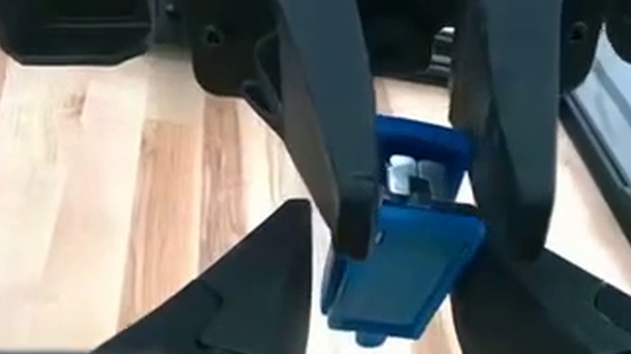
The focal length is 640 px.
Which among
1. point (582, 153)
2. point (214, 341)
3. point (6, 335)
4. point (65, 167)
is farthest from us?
point (582, 153)

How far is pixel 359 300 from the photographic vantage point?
9.8 centimetres

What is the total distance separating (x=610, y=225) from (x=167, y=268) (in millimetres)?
374

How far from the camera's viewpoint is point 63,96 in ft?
1.520

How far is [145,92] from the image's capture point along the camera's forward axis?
49.2 centimetres

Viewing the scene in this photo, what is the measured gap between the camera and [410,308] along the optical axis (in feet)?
0.327

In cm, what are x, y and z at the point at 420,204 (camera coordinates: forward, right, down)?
(8.5, 1.4, 0.3)

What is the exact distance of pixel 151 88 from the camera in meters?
0.497

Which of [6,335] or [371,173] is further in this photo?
[6,335]

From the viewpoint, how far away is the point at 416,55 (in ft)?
0.500

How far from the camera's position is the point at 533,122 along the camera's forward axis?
77 mm

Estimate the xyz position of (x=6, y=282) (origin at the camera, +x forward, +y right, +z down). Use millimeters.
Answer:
(358, -170, 58)

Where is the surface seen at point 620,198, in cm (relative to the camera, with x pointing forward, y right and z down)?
(55.4, 26.5, 1.8)

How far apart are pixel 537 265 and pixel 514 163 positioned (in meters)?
0.015

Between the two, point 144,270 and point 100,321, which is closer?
point 100,321

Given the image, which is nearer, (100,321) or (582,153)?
(100,321)

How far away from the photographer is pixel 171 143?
46.5 centimetres

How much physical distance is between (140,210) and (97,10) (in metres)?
0.280

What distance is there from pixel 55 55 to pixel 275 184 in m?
0.319

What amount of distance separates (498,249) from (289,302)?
28mm

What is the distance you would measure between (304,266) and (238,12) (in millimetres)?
60

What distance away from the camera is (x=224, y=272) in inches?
3.10

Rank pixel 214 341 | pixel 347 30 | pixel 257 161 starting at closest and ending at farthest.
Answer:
pixel 214 341, pixel 347 30, pixel 257 161
